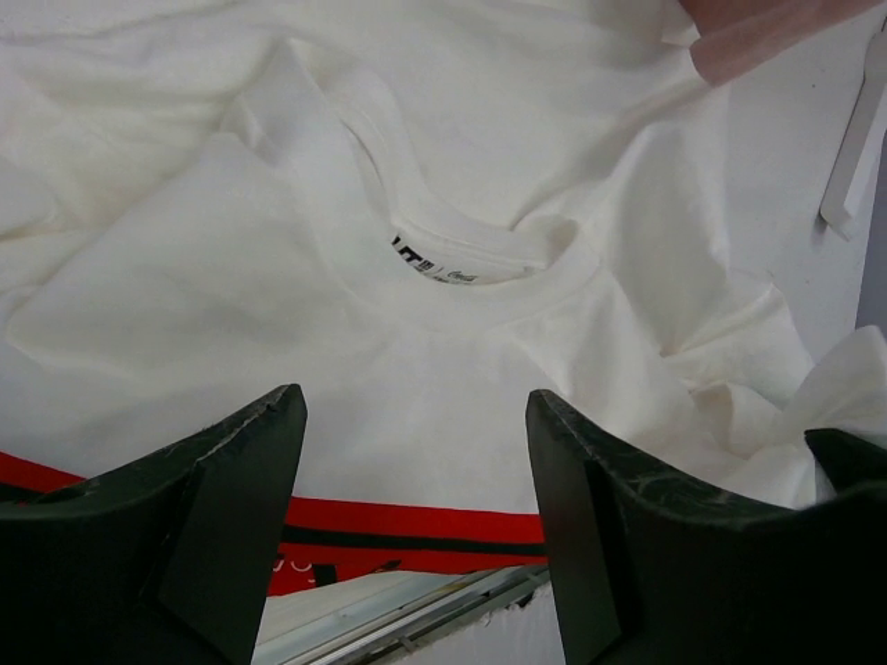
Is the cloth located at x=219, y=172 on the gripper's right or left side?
From what I can see, left.
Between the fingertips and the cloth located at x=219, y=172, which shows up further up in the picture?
In the picture, the cloth located at x=219, y=172 appears further up.
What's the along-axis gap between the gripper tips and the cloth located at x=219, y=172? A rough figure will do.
The cloth located at x=219, y=172: 6 cm.
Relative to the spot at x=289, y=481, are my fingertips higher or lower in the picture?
The fingertips are higher in the picture.
